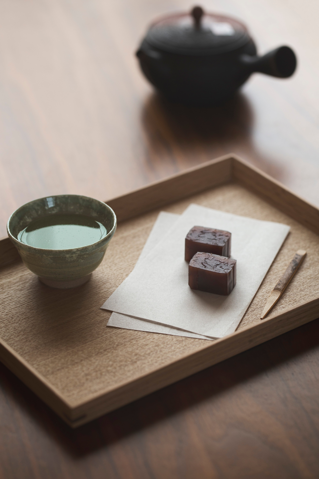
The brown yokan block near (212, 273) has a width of 3.7 centimeters.
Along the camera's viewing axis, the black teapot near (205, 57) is 79.7 centimeters out.
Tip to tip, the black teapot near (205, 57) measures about 17.3 centimeters.
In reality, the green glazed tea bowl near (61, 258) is 7.7 centimeters wide.
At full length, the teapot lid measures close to 11.0 centimeters.
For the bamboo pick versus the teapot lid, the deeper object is the teapot lid.
